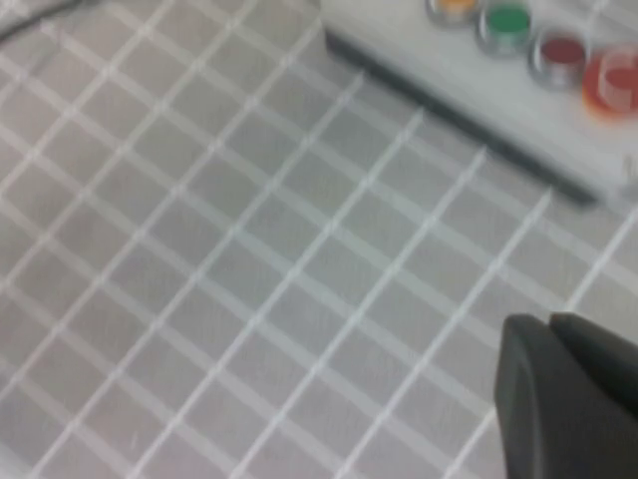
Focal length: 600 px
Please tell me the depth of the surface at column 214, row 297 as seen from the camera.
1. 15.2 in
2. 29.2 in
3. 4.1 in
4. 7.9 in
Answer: 1
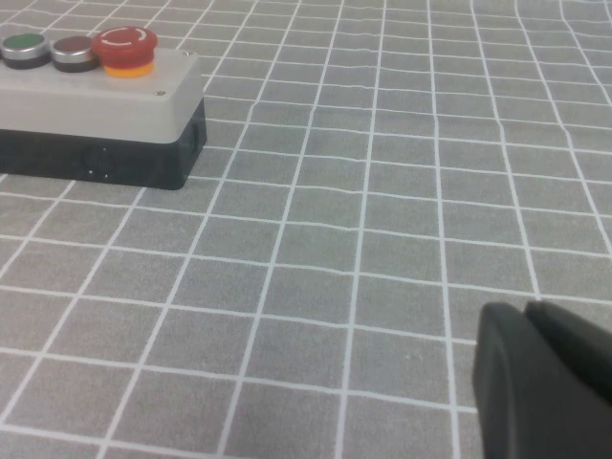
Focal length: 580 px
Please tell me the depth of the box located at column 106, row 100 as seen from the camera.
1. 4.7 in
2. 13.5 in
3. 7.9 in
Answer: 2
